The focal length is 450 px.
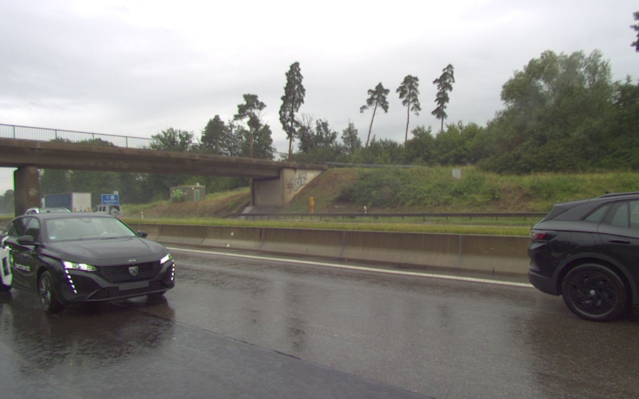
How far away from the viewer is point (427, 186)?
4230cm

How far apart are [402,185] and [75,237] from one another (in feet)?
128

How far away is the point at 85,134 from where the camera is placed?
120 ft

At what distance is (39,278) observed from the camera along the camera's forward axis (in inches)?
270

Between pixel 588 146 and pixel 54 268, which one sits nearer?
pixel 54 268

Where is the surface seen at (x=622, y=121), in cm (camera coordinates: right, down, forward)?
(3001, -753, 4359)

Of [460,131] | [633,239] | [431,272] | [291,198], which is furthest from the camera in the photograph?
[460,131]

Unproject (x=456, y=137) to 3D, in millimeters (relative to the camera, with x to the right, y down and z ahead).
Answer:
(21963, -9632, 71368)

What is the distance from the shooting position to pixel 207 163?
4516cm

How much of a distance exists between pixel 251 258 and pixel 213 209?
53.3 metres

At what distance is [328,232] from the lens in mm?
13023

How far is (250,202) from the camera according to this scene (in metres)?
55.7

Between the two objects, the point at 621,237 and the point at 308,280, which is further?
the point at 308,280

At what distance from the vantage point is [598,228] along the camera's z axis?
219 inches

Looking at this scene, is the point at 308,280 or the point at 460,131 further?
the point at 460,131

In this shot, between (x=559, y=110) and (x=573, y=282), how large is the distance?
42678 millimetres

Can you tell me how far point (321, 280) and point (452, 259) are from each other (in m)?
4.29

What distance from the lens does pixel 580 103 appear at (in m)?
40.5

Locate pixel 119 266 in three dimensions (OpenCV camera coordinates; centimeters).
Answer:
(-305, 100, 702)

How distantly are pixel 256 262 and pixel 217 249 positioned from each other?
6.18ft

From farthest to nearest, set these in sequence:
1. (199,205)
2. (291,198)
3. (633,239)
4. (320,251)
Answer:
(199,205)
(291,198)
(320,251)
(633,239)

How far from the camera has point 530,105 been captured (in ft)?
153

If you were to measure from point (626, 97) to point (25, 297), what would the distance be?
4752 centimetres
